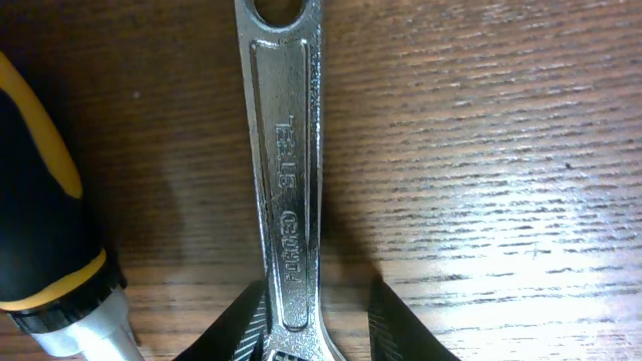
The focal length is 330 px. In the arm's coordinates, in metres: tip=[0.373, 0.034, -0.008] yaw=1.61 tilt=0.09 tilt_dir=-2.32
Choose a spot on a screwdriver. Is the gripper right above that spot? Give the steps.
Screwdriver: at (63, 300)
Spot straight below the gripper: (317, 295)
Gap right in the picture ≈ -0.062 m
Gap up in the picture ≈ 0.009 m
Picture right, in the arm's axes = (cos(yaw), sin(yaw)) = (cos(1.61), sin(1.61)) = (-0.039, 0.999)
Picture up, in the arm's axes = (-sin(yaw), cos(yaw)) = (-0.999, -0.039)
Move = gap right × picture right + gap up × picture up = -0.062 × (-0.039, 0.999) + 0.009 × (-0.999, -0.039) = (-0.007, -0.062) m
Target = tip + move = (0.373, 0.034) + (-0.007, -0.062) = (0.366, -0.028) m
Distance to move = √((-0.007)² + (-0.062)²) = 0.062 m
Lined up (within 0.02 m)? 0.062 ≥ 0.02, so no
